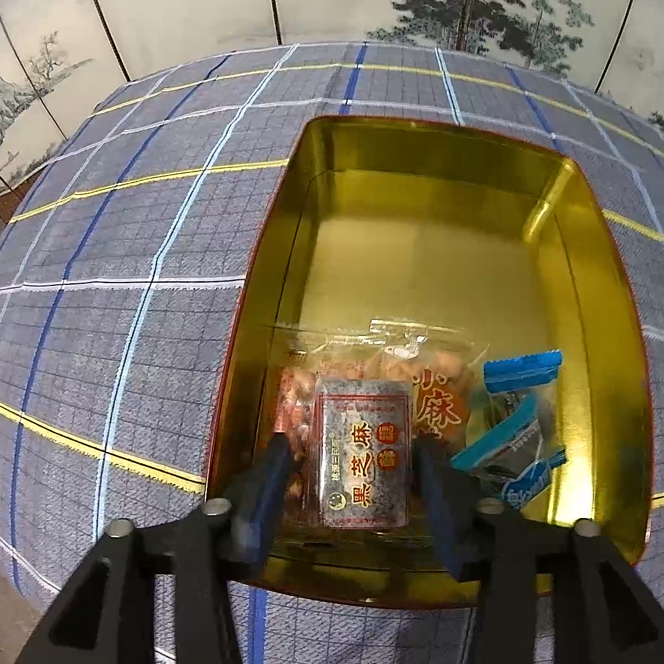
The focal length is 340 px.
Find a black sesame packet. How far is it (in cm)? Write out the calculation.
Position in the image: (363, 455)
Edge pixels: (310, 452), (409, 454)
Size in the image = √((409 - 310)² + (454 - 452)²) = 99 px
Real size ≈ 3.3 cm
Distance from the camera = focal length × real size / size in the image = 340 × 3.3 / 99 = 11.3 cm
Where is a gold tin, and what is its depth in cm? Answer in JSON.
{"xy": [624, 310], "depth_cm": 12.7}
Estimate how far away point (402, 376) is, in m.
0.14
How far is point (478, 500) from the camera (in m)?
0.08
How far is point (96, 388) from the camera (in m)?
0.16
